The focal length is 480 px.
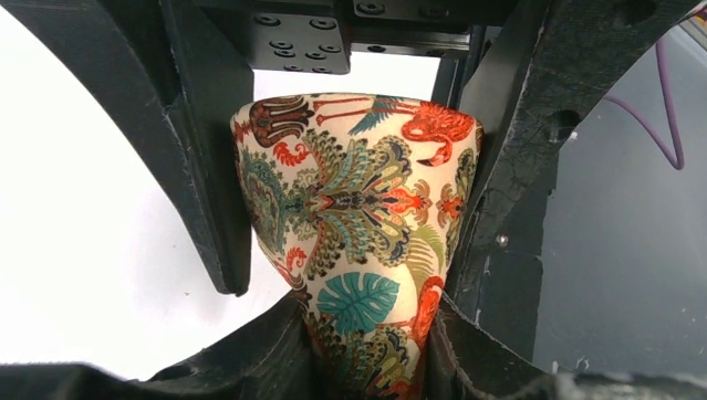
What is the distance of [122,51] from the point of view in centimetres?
9.8

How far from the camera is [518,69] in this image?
0.322 feet

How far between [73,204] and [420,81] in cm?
29.3

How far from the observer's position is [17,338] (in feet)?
0.861

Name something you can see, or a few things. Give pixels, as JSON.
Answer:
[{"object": "tie", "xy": [356, 256]}]

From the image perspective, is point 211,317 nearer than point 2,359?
No

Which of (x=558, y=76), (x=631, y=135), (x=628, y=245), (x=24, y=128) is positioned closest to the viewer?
(x=558, y=76)

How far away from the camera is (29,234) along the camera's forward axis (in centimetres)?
27.8

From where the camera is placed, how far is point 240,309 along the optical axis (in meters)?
0.317

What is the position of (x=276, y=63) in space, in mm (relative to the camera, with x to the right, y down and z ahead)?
(-26, -46, 167)

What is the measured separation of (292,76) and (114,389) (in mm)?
366

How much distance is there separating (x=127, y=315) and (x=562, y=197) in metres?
0.412

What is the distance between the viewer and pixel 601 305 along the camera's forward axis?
1.564 ft

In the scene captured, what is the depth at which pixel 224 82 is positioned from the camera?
13.9cm

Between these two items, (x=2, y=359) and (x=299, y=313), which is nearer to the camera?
(x=299, y=313)

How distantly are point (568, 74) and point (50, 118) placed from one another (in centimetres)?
30.4

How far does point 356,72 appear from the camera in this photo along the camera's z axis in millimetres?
412

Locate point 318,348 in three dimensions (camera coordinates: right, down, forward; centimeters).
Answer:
(-0.6, 2.7, 8.7)
